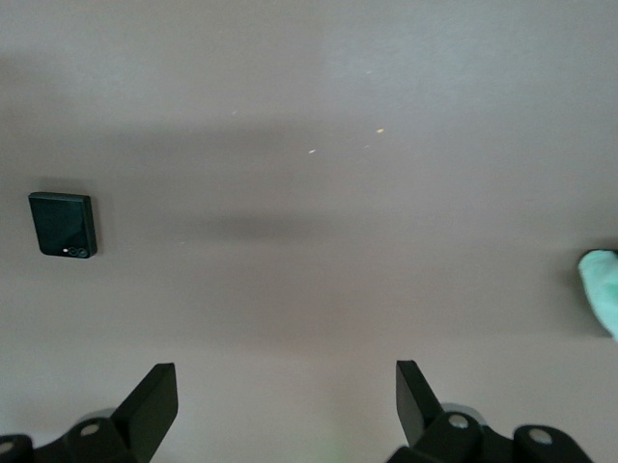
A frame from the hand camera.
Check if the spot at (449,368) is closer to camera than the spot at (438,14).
no
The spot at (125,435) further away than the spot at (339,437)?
no
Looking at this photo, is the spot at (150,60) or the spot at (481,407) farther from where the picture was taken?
The spot at (481,407) is deeper.
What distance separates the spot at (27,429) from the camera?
That's 63.8 cm.
